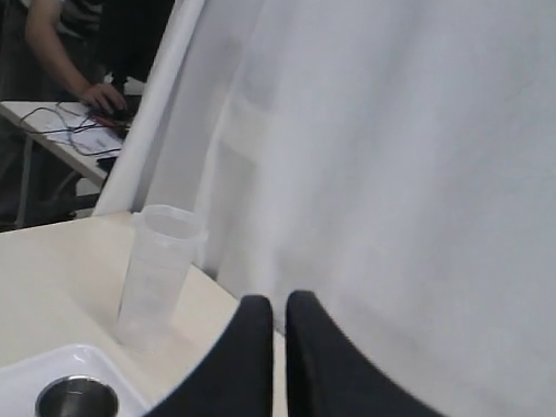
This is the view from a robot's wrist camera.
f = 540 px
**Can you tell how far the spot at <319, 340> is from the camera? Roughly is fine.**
97 millimeters

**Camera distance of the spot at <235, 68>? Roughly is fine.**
817 millimeters

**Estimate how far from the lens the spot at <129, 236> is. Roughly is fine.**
911 millimeters

